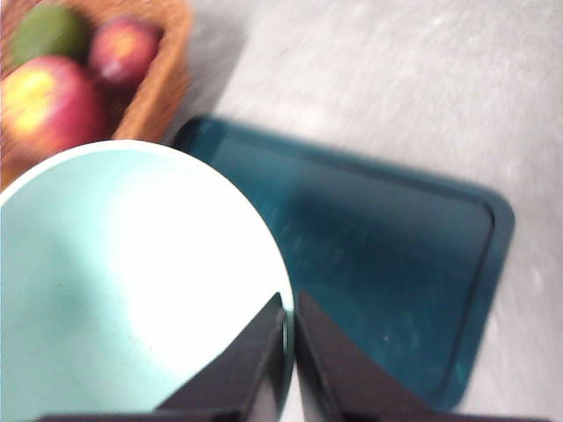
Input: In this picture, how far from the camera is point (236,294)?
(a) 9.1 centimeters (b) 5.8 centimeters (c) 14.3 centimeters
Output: (c) 14.3 centimeters
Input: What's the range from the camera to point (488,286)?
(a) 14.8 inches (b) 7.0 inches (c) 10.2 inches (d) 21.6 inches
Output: (c) 10.2 inches
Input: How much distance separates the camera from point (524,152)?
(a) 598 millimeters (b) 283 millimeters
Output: (b) 283 millimeters
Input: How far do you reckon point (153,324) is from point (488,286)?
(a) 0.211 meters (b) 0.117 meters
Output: (a) 0.211 meters
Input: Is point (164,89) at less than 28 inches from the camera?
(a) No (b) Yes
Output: (b) Yes
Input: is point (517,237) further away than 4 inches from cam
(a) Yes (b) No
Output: (a) Yes
